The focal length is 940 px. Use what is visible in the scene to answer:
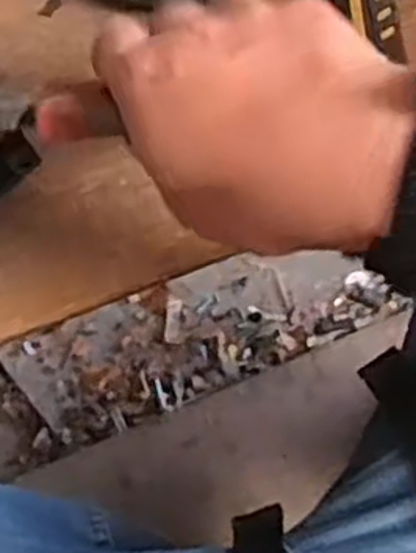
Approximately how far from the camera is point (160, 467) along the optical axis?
3.390 feet

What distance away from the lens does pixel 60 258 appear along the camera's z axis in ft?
1.377

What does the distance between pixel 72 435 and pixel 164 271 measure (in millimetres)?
670

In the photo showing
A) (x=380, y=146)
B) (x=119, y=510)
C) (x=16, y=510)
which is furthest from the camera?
(x=119, y=510)

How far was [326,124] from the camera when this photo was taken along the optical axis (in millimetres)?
264

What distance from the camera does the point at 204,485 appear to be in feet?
3.395

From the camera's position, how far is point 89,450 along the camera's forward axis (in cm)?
103.4

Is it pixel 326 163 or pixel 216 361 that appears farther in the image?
pixel 216 361

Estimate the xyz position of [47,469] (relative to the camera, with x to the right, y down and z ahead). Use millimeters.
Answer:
(-173, 208, 1024)

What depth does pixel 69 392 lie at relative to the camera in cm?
108.1

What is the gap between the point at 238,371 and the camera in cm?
108.0

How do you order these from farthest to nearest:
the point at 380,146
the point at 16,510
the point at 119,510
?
the point at 119,510 > the point at 16,510 > the point at 380,146

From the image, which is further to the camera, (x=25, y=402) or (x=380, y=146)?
(x=25, y=402)

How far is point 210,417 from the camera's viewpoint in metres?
1.061

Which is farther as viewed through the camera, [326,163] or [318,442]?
[318,442]

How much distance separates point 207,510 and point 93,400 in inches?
6.85

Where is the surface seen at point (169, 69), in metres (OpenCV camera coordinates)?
(-0.012, -0.064, 0.287)

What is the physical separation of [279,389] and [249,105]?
2.684ft

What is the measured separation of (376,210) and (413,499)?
0.331 m

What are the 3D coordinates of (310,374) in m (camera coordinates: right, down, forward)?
(0.115, 0.109, 1.071)

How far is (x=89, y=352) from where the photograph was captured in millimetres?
1090

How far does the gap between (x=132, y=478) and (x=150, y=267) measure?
0.646m

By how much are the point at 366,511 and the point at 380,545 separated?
2.5 cm
